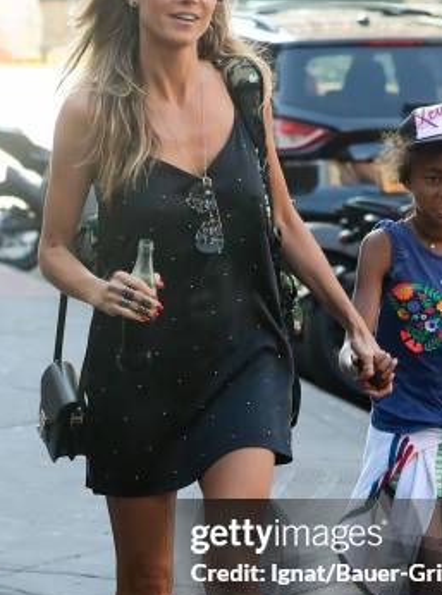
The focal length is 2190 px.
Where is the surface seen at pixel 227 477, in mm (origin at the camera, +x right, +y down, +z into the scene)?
(14, 374, 4556)

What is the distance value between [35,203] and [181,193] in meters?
10.9

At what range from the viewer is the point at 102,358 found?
465 cm

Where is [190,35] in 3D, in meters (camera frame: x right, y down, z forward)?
(-0.07, -0.55, 4.64)

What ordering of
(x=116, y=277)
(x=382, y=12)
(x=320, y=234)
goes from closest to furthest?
(x=116, y=277), (x=320, y=234), (x=382, y=12)

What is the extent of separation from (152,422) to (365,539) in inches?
28.8

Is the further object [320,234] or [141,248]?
[320,234]

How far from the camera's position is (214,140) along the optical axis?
467 cm

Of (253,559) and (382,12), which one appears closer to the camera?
(253,559)

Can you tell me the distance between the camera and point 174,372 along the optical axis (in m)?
4.59

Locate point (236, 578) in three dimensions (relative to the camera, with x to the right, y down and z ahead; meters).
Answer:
(0.03, 0.59, 4.56)

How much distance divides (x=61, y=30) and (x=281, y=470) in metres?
67.9

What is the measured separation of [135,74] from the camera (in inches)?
186

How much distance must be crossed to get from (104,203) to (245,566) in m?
0.82

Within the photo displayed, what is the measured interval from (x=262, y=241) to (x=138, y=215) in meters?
0.27

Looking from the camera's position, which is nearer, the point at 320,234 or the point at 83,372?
the point at 83,372

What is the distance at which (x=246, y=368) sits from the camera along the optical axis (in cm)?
461

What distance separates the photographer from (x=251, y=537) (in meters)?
4.57

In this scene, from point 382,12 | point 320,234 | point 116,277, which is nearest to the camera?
point 116,277

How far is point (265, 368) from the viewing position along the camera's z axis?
15.2ft

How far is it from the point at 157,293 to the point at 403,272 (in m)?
0.75

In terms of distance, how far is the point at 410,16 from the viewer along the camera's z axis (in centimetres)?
1501

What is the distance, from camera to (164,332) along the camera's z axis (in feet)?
15.0
